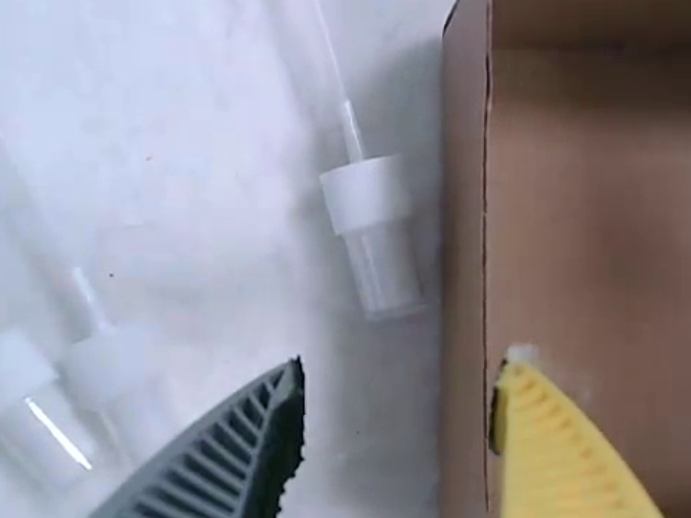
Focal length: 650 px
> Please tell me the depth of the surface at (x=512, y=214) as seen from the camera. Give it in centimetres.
18.9
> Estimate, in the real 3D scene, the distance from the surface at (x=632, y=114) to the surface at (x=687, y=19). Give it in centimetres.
3.0
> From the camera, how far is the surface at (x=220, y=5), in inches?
7.4
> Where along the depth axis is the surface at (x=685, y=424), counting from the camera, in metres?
0.190
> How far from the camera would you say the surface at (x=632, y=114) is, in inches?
7.7
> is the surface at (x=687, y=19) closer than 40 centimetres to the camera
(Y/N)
Y
